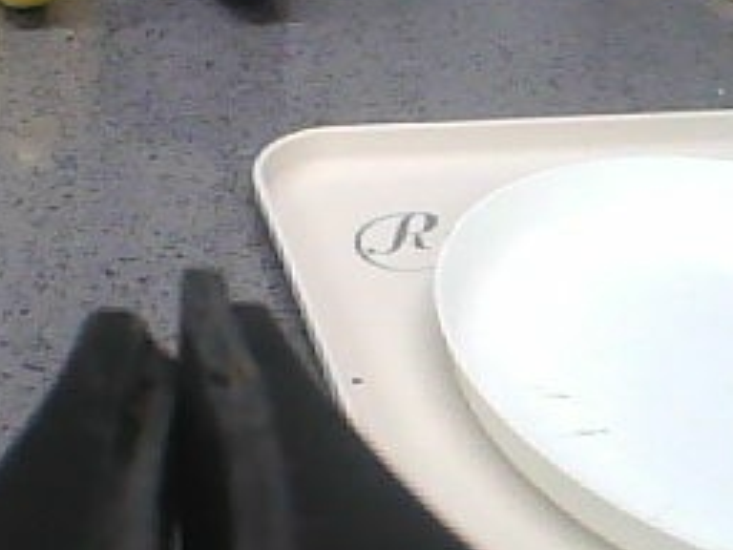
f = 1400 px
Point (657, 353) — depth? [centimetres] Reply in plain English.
Point (657, 353) sits 41.9 cm from the camera.

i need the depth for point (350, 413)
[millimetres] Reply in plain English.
Point (350, 413) sits 378 mm from the camera.

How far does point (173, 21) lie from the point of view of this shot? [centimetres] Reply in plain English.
The estimated depth of point (173, 21) from the camera is 58.1 cm.

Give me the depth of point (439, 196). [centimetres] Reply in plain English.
Along the camera's viewing axis, point (439, 196) is 48.0 cm out.

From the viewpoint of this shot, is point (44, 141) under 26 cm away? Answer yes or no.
no

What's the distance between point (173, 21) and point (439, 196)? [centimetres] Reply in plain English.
In the real scene, point (173, 21) and point (439, 196) are separated by 16.6 cm, point to point.

